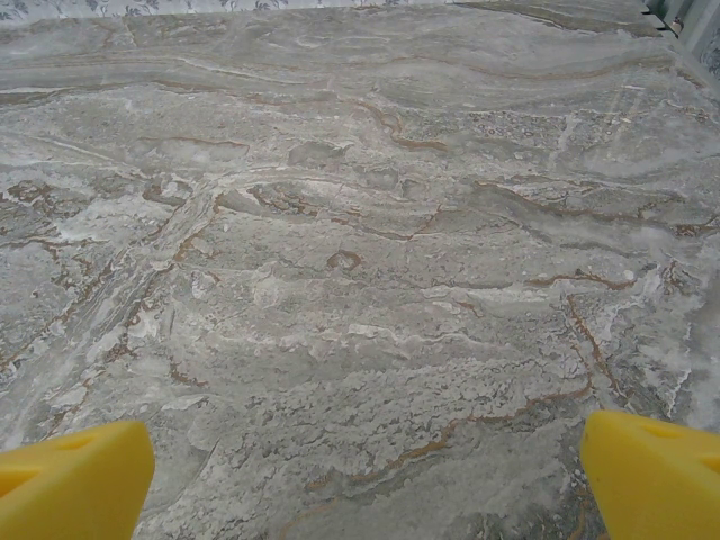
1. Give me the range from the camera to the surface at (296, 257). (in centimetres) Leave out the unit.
19.5
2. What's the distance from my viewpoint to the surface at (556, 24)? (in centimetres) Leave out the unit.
32.6
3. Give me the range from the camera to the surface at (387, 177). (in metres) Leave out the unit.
0.225
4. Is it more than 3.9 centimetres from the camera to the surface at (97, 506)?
Yes.
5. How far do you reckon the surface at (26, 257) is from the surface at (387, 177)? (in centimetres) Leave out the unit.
17.5
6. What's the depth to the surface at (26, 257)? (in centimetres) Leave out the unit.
20.1
